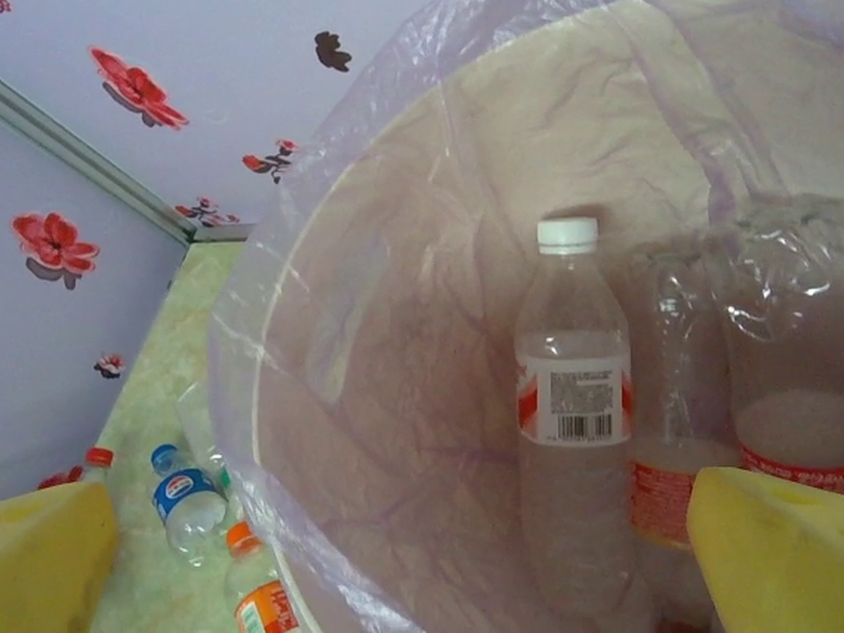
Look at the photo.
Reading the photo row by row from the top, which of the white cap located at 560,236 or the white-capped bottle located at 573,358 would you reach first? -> The white cap
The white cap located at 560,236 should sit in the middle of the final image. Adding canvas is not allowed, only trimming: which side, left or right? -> Left
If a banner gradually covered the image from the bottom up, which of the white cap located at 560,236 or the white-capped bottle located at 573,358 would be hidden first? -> The white-capped bottle
